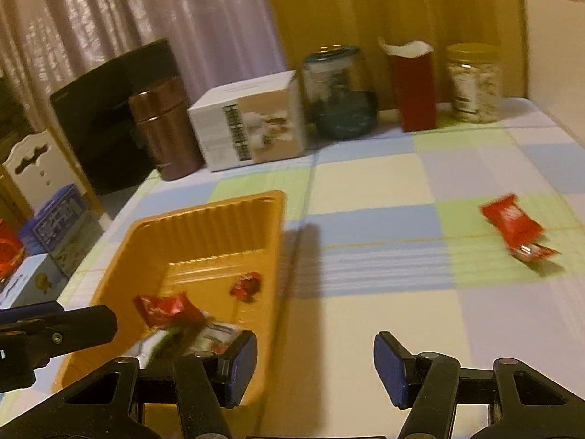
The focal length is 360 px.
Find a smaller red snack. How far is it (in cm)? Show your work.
Location: (245, 288)
Edge pixels: (238, 298), (257, 272)
Size in pixels = √((257 - 238)² + (298 - 272)²) = 32 px
Real size ≈ 3.5 cm
Distance = focal length × real size / size in pixels = 360 × 3.5 / 32 = 39.4 cm
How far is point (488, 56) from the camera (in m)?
0.499
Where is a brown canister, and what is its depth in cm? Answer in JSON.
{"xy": [160, 108], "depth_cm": 59.4}
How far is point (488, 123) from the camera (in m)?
0.566
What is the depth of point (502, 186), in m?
0.424
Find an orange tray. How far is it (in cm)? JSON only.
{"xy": [195, 251], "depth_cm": 44.8}
